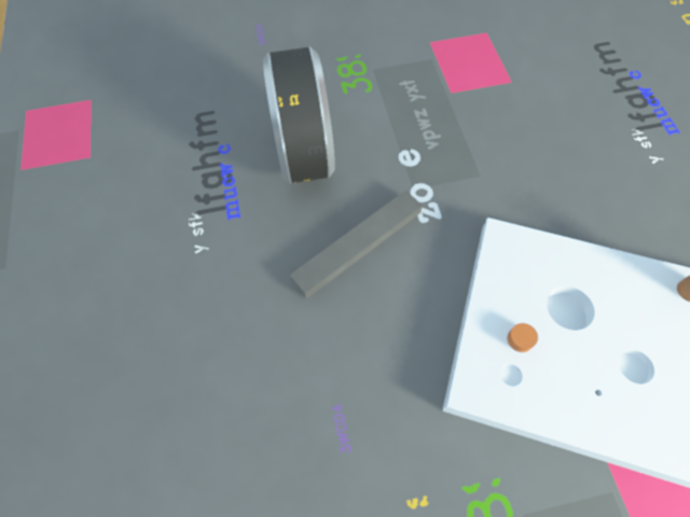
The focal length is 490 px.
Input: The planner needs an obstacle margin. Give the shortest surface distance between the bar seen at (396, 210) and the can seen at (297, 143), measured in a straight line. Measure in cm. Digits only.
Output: 3.8
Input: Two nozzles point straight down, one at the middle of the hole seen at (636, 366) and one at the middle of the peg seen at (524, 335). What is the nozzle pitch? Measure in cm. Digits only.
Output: 6.6
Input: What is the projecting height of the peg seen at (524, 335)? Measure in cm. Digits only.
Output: 0.8
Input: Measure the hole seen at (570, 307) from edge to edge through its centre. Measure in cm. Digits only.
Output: 2.9
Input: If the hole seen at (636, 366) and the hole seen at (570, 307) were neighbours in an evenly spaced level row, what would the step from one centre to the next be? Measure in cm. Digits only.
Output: 4.7
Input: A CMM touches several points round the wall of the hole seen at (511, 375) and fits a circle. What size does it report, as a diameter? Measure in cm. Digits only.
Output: 1.3
